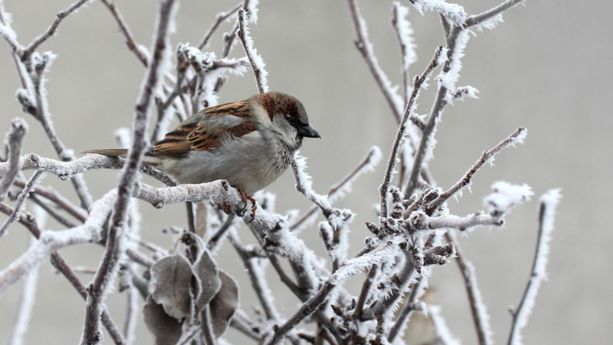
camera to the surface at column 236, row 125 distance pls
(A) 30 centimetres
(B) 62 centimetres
B
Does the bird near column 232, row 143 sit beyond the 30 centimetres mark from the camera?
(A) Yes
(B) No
A
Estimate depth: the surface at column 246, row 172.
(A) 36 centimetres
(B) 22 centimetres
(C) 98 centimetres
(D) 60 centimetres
D
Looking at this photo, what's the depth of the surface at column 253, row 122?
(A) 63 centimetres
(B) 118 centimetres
A
